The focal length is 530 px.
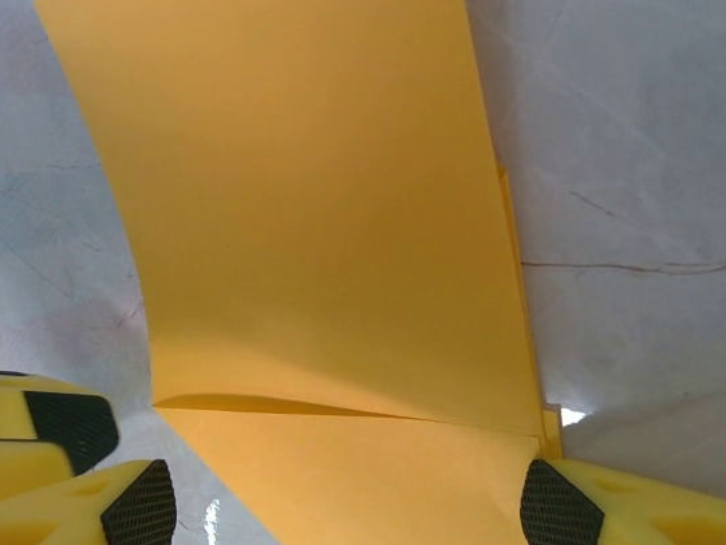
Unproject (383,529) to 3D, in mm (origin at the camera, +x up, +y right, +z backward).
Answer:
(-56, 5, -114)

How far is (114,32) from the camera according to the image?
124 millimetres

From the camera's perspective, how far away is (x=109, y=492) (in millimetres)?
75

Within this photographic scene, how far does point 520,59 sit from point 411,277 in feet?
0.128

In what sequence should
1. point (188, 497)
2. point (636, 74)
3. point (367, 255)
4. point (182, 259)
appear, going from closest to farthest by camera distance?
point (636, 74), point (367, 255), point (182, 259), point (188, 497)

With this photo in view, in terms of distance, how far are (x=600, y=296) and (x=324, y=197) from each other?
0.051 m

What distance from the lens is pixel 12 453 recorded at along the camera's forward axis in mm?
88

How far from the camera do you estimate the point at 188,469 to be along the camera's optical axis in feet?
0.502

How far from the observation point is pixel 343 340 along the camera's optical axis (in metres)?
0.107

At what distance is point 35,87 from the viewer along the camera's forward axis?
15.0cm

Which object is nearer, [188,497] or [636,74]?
[636,74]

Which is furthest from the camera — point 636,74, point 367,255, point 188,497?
point 188,497

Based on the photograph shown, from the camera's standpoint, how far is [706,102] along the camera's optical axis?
6.9cm

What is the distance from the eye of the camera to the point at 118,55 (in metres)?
0.125

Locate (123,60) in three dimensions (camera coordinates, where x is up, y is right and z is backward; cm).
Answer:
(5.1, -5.7, -12.4)

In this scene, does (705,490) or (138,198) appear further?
(138,198)

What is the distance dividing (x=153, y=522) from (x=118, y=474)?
10 mm

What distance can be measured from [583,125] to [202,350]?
10.1cm

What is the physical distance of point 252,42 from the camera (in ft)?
0.334

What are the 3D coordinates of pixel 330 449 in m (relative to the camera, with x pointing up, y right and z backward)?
(-0.040, -0.007, -0.116)

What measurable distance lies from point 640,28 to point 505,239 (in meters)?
0.033

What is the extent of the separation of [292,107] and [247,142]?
0.014 meters

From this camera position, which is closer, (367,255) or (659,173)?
(659,173)
